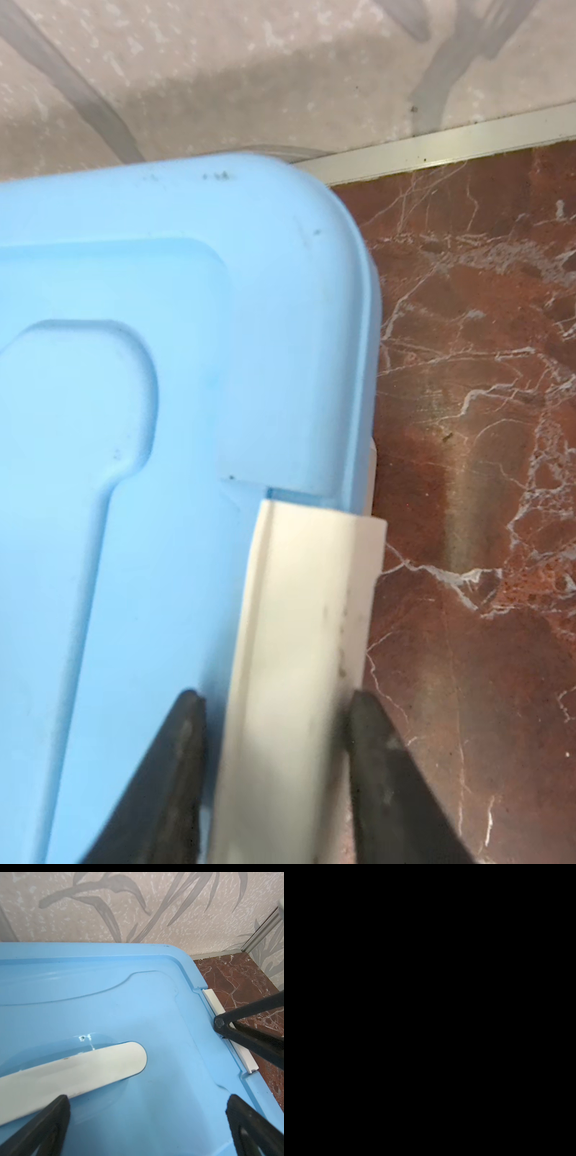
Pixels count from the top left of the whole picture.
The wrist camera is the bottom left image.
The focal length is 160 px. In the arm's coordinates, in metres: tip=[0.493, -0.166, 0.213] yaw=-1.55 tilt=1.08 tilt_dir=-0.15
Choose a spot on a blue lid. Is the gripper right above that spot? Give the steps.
Blue lid: at (93, 989)
Where the gripper would land: (136, 1109)
Gap right in the image ~ -0.044 m
Gap up in the image ~ 0.088 m
Image right, in the arm's axes = (cos(yaw), sin(yaw)) = (cos(-1.55), sin(-1.55)) = (0.021, -1.000)
Image up, in the arm's axes = (-sin(yaw), cos(yaw)) = (1.000, 0.021)
Move = gap right * image right + gap up * image up = -0.044 * (0.021, -1.000) + 0.088 * (1.000, 0.021) = (0.087, 0.046) m
Goal = tip + move = (0.493, -0.166) + (0.087, 0.046) = (0.580, -0.120) m
Length of the move = sqrt(0.087**2 + 0.046**2) = 0.098 m
Lined up (within 0.02 m)? 0.098 >= 0.02, so no
